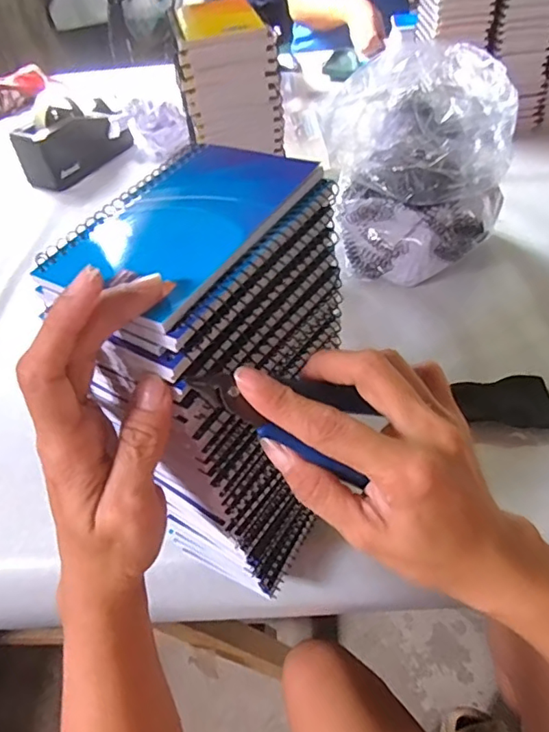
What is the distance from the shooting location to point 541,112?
88.9cm

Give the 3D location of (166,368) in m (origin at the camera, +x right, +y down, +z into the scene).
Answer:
(-0.044, 0.001, 0.218)

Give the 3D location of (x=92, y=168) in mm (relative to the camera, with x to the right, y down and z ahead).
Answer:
(-310, -337, 908)

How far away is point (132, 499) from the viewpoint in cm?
21.3

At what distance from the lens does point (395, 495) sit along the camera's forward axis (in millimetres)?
212

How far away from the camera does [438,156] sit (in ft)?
1.627

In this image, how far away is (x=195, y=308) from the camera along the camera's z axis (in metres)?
0.220

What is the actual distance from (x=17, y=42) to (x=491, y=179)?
199.0 centimetres

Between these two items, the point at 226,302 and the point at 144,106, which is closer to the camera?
the point at 226,302

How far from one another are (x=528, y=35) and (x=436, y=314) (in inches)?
21.29

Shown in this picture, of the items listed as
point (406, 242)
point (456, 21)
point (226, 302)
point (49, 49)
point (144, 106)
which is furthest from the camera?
point (49, 49)

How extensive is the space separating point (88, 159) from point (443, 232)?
2.048 feet

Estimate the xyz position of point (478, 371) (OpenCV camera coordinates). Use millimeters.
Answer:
(216, 5, 555)

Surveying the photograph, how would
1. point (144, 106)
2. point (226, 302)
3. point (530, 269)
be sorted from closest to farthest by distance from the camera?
point (226, 302)
point (530, 269)
point (144, 106)

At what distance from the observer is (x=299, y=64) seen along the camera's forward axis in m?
1.180

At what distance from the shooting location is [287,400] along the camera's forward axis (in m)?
0.219

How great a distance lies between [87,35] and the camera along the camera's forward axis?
225.6 centimetres

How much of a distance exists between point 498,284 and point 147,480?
1.758ft

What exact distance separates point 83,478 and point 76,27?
2498 mm

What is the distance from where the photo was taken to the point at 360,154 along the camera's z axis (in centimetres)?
54.7

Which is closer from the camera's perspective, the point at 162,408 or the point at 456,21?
the point at 162,408

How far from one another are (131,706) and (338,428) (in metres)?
0.160

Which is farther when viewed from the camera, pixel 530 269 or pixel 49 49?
pixel 49 49
